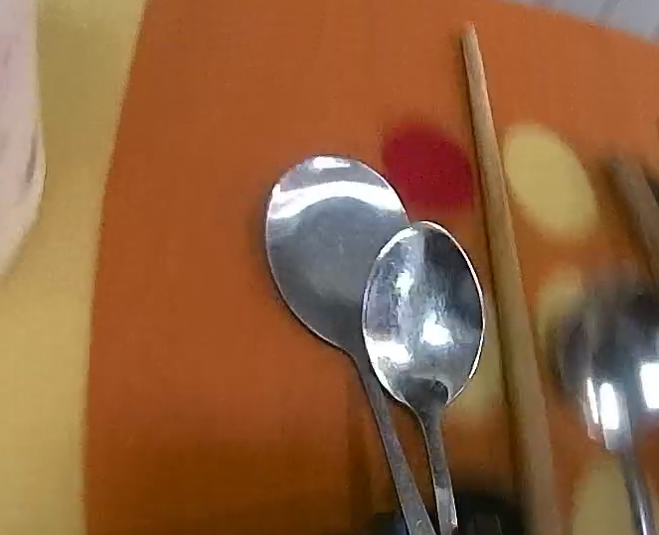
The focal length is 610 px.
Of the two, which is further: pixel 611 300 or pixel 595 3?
pixel 595 3

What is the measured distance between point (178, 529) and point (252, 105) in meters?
0.12

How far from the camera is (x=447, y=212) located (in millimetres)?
172

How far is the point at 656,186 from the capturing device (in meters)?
0.19

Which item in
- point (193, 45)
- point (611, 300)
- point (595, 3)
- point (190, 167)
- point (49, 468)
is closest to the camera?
point (49, 468)

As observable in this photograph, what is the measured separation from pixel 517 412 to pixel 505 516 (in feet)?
0.09

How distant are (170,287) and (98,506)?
0.06m

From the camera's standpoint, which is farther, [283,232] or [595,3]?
[595,3]

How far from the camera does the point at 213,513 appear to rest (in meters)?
0.12

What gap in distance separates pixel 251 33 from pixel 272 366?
0.391ft

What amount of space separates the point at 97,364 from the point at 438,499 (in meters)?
0.09

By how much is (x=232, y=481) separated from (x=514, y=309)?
3.28 inches

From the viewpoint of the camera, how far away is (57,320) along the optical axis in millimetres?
140

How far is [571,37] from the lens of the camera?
23.0 cm

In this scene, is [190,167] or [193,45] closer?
[190,167]

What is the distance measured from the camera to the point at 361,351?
0.476 ft

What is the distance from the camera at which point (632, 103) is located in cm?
21.6

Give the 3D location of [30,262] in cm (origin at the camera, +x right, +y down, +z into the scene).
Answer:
(-7.8, -0.5, 14.7)

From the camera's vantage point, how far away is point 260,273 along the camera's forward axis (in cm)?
15.4

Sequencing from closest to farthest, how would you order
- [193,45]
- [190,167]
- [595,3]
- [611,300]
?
[611,300] → [190,167] → [193,45] → [595,3]

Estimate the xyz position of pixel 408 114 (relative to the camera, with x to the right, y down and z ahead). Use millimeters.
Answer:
(23, -49, 189)

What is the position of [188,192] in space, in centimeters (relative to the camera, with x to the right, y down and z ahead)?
(-3.8, -2.1, 16.3)

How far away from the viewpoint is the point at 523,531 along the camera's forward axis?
12.9cm
